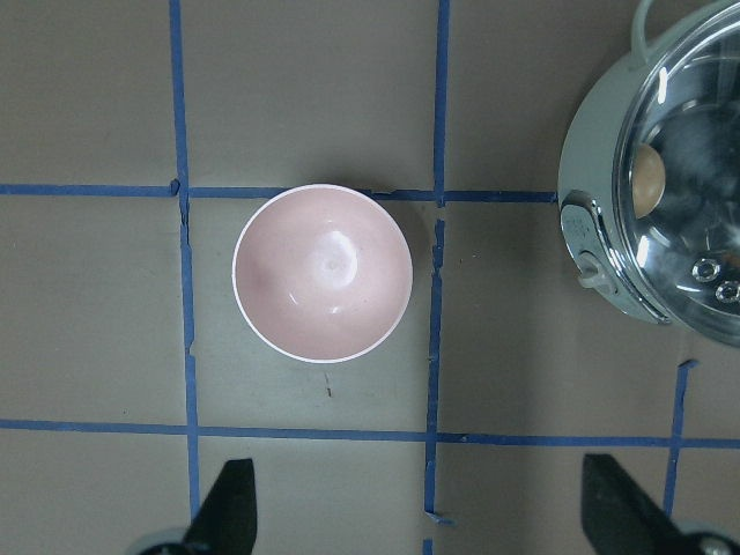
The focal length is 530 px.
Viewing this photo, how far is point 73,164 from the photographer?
1.637ft

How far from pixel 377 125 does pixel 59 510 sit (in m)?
0.510

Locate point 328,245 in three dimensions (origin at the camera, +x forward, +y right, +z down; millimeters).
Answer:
(499, -43, -29)

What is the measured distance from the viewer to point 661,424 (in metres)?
0.519

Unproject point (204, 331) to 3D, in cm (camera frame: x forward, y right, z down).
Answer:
(52.1, -16.6, 5.3)

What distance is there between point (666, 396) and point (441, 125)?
337mm

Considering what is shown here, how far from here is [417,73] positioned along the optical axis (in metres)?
0.477

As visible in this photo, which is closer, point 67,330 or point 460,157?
point 460,157

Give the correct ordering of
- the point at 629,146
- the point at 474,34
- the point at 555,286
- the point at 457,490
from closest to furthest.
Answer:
the point at 629,146 < the point at 474,34 < the point at 555,286 < the point at 457,490

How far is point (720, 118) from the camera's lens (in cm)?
43.1

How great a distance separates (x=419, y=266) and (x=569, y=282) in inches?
5.57

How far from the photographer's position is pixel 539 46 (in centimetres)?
47.0

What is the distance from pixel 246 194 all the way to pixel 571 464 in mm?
410

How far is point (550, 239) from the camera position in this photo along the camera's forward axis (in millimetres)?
496

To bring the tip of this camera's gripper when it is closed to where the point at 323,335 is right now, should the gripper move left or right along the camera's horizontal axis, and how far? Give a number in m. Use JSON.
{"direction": "left", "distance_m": 0.059}

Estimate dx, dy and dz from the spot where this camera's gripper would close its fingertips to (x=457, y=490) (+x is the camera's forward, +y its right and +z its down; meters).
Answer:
(0.377, 0.071, 0.157)

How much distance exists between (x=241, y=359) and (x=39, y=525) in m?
0.287

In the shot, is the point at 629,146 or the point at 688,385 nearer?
the point at 629,146

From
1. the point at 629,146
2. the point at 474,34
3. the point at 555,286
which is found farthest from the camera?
the point at 555,286

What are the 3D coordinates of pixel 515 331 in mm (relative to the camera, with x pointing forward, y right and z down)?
(510, 133, 52)

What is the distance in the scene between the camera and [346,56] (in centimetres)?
47.7

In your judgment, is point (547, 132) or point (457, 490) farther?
point (457, 490)

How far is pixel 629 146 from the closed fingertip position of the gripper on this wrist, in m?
0.290

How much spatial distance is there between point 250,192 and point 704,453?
508 mm

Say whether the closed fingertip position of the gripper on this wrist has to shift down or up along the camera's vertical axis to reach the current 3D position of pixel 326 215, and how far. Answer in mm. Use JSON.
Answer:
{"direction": "up", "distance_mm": 114}

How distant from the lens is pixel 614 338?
0.508 meters

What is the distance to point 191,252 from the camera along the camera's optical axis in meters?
0.509
